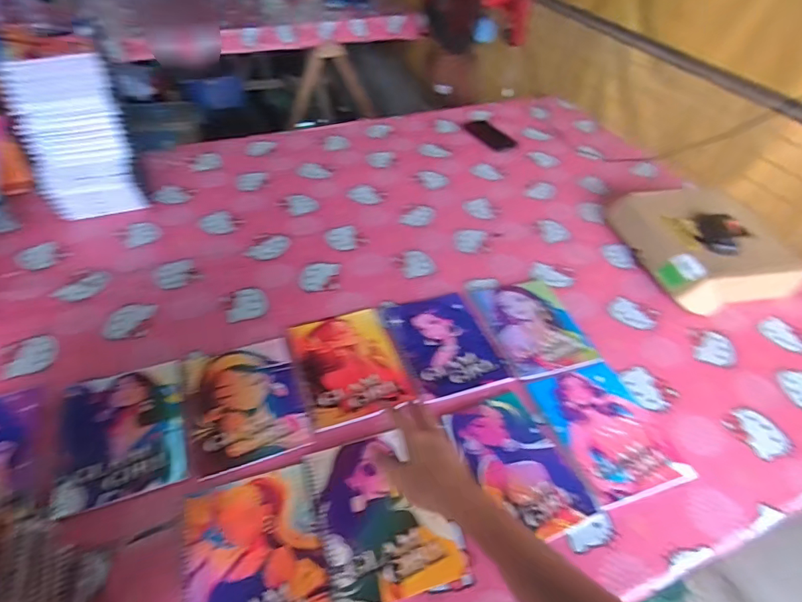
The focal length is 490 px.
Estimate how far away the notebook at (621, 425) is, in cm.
69.0
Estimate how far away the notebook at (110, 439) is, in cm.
65.7
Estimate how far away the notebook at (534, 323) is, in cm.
82.5
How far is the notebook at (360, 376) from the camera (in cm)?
75.0
